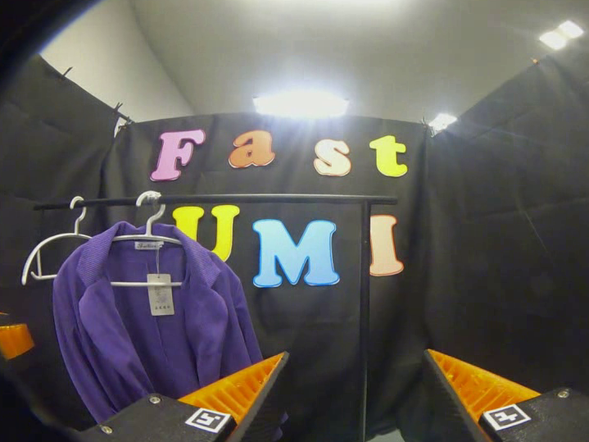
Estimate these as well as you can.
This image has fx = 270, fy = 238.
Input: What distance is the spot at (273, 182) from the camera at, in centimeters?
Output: 118.7 cm
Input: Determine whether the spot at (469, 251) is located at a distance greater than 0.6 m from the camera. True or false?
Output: True
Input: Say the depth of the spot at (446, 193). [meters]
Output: 1.002 m
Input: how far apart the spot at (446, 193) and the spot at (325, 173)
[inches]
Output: 21.8 in
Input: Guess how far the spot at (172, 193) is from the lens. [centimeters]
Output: 120.1 cm
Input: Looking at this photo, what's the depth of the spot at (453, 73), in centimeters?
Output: 188.2 cm
